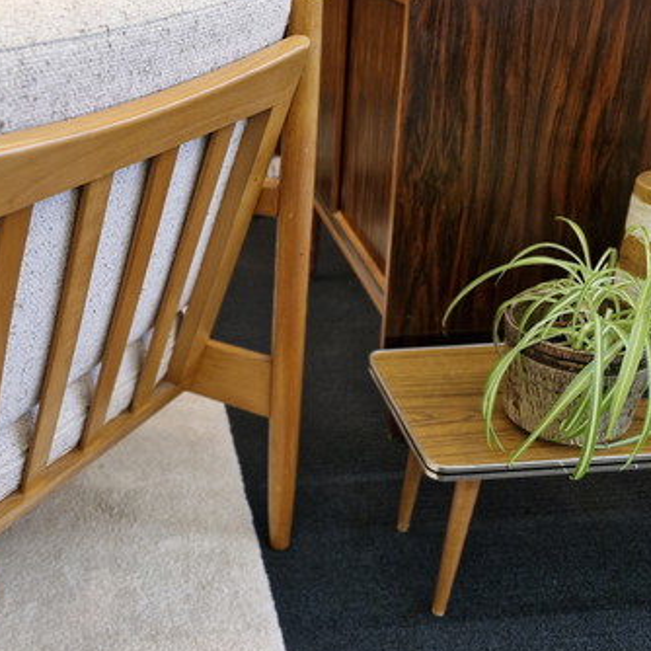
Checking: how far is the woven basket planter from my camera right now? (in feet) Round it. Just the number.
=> 5
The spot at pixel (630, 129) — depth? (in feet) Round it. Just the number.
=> 6
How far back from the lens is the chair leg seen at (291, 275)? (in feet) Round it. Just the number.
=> 5
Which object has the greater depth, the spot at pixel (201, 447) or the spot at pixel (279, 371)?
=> spot at pixel (201, 447)
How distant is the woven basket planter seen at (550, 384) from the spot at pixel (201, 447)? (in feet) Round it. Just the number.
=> 2
